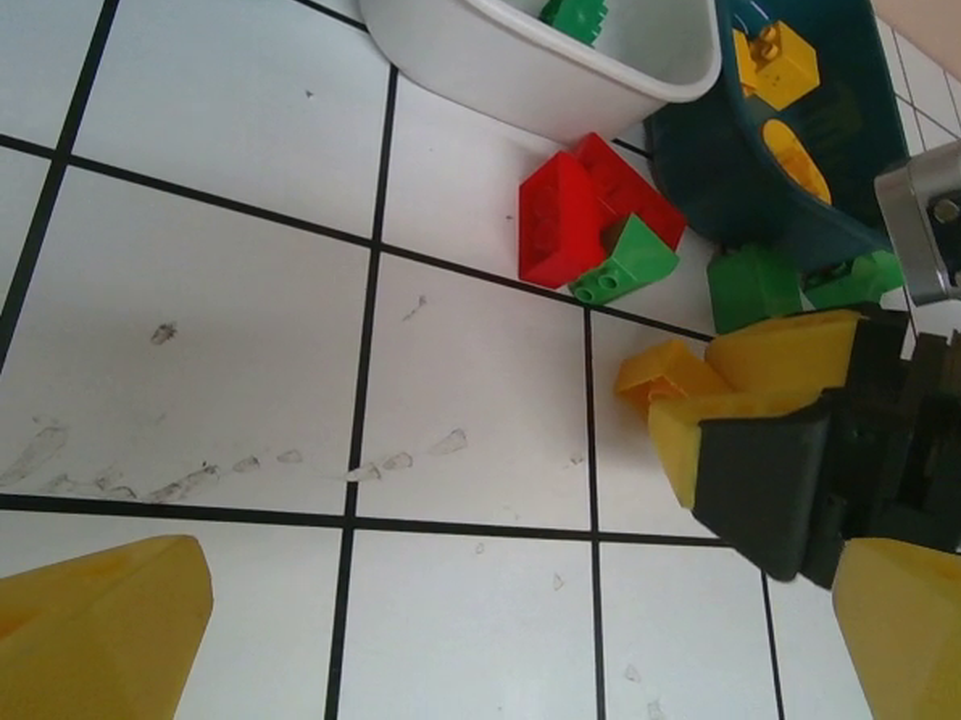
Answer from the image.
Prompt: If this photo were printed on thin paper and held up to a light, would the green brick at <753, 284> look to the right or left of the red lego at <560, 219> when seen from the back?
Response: left

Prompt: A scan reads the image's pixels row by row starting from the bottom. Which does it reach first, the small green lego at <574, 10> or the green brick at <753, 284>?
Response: the green brick

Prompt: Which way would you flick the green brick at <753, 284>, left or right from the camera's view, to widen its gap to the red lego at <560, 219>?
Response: right

